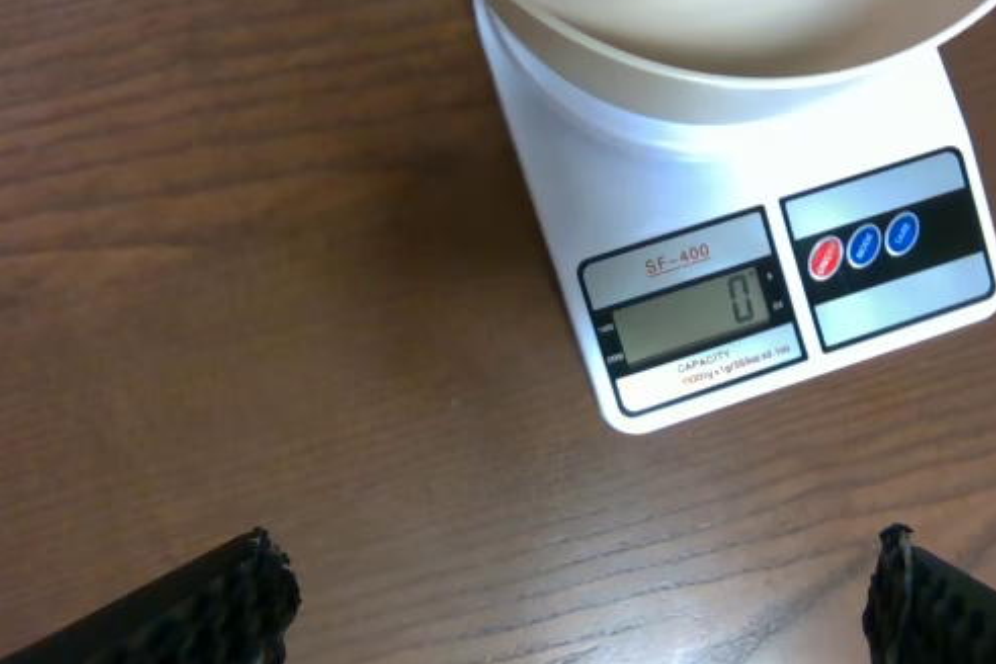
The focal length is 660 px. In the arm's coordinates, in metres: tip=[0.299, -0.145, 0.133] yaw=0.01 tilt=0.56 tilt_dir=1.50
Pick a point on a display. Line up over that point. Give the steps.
Display: at (709, 310)
Going straight down, the gripper lands at: (563, 484)
Gap right in the image ≈ 0.049 m
Gap up in the image ≈ 0.061 m
Image right, in the arm's axes = (cos(yaw), sin(yaw)) = (cos(0.01), sin(0.01)) = (1.000, 0.010)
Image up, in the arm's axes = (-sin(yaw), cos(yaw)) = (-0.010, 1.000)
Move = gap right × image right + gap up × image up = 0.049 × (1.000, 0.010) + 0.061 × (-0.010, 1.000) = (0.048, 0.061) m
Goal = tip + move = (0.299, -0.145) + (0.048, 0.061) = (0.347, -0.084) m
Length of the move = √(0.048² + 0.061²) = 0.078 m
Lined up before moving (within 0.02 m)? 0.078 ≥ 0.02, so no
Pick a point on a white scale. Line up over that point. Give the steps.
White scale: at (776, 247)
Going straight down, the gripper lands at: (563, 484)
Gap right in the image ≈ 0.071 m
Gap up in the image ≈ 0.081 m
Image right, in the arm's axes = (cos(yaw), sin(yaw)) = (cos(0.01), sin(0.01)) = (1.000, 0.010)
Image up, in the arm's axes = (-sin(yaw), cos(yaw)) = (-0.010, 1.000)
Move = gap right × image right + gap up × image up = 0.071 × (1.000, 0.010) + 0.081 × (-0.010, 1.000) = (0.070, 0.082) m
Goal = tip + move = (0.299, -0.145) + (0.070, 0.082) = (0.369, -0.063) m
Length of the move = √(0.070² + 0.082²) = 0.108 m
Lined up before moving (within 0.02 m)? 0.108 ≥ 0.02, so no
